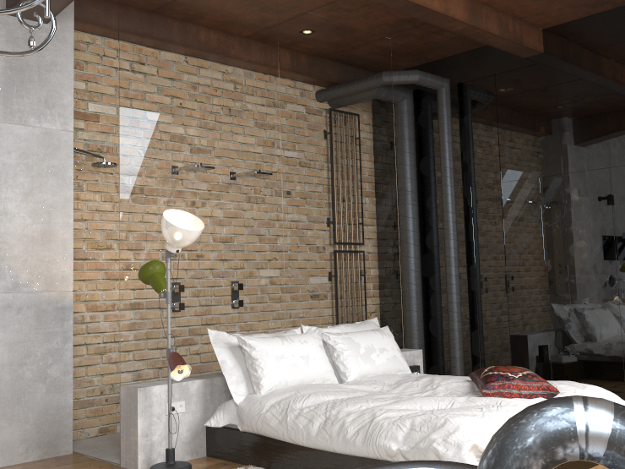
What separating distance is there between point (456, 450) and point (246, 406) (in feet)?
5.36

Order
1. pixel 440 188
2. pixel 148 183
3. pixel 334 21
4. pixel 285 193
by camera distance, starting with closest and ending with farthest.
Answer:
1. pixel 148 183
2. pixel 285 193
3. pixel 334 21
4. pixel 440 188

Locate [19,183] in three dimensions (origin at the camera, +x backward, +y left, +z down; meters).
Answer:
(-5.08, 1.97, -0.34)

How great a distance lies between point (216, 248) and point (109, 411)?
5.32ft

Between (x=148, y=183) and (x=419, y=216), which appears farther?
(x=419, y=216)

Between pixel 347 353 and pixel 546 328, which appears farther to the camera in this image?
pixel 546 328

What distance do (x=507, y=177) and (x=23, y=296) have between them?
14.3 ft

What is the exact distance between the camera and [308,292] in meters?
5.99

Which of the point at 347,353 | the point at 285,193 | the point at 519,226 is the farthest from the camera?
the point at 519,226

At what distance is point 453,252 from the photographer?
7194mm

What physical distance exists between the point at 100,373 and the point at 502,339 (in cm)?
362

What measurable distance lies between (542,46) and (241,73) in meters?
2.93

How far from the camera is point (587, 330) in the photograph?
6.43 meters

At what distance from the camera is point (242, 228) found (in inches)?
219

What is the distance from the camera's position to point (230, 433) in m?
4.79

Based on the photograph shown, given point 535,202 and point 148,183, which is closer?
point 148,183

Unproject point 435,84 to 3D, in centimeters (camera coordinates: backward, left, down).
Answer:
(-719, -119, -146)

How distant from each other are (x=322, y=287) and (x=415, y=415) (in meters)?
2.26

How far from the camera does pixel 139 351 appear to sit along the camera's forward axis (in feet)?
16.1

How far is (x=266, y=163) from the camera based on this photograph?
5.77 m

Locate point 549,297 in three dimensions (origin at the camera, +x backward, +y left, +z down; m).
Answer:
(-6.70, -2.13, 0.56)

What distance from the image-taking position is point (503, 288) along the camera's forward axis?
7036 mm

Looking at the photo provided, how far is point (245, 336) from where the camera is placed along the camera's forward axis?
16.3ft
